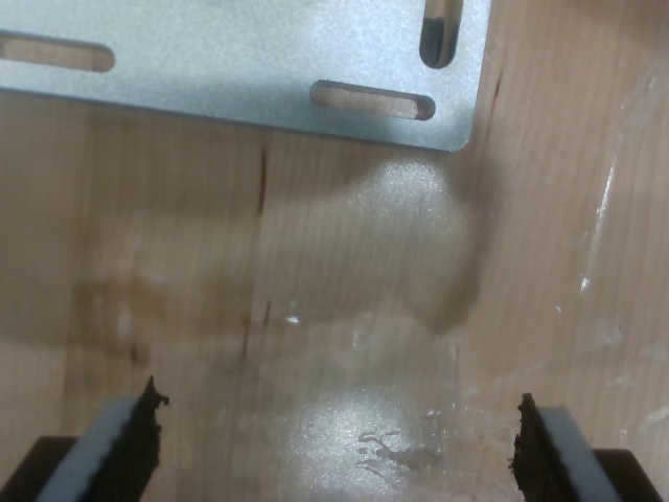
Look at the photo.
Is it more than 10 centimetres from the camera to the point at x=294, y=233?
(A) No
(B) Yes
B
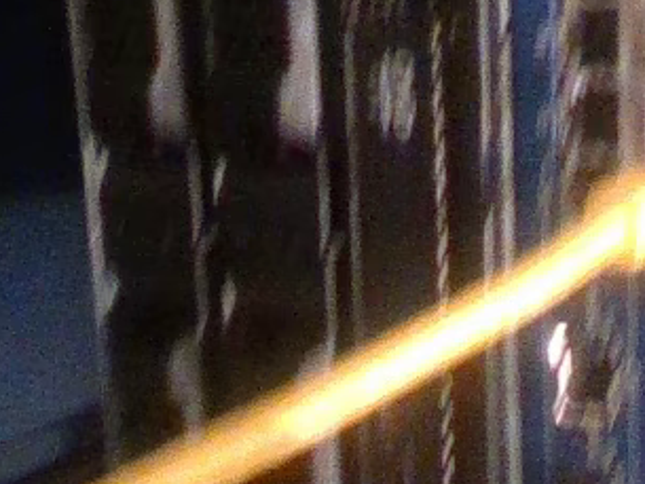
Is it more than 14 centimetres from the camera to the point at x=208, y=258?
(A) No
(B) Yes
B
